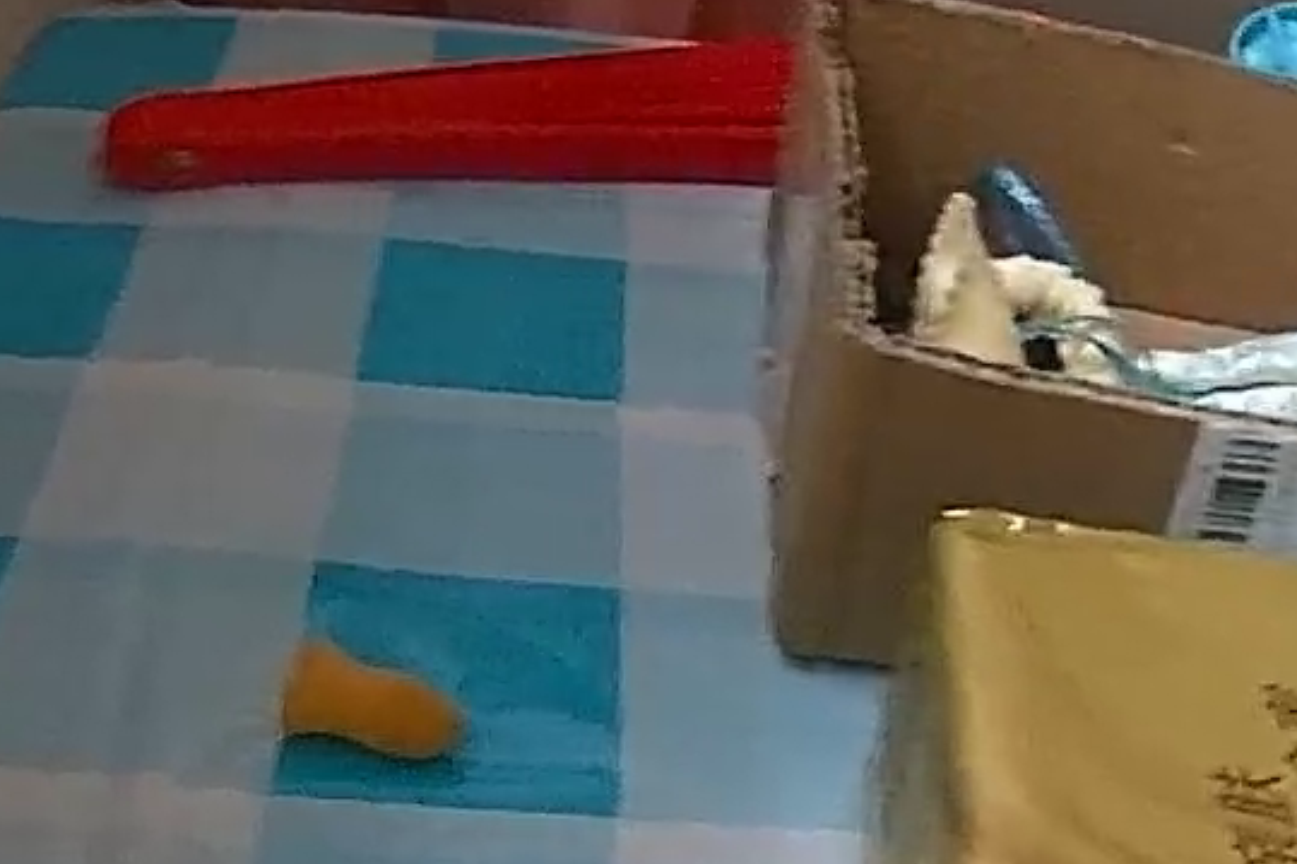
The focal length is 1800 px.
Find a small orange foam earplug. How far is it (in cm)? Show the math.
Location: (359, 701)
Opposite edges: (284, 676), (456, 745)
Size in the image = √((456 − 284)² + (745 − 676)²) = 185 px
Real size ≈ 2.9 cm
Depth = focal length × real size ÷ size in the image = 1800 × 2.9 ÷ 185 = 28.2 cm
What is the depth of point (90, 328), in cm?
35.6
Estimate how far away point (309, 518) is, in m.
0.320
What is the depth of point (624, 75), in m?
0.440
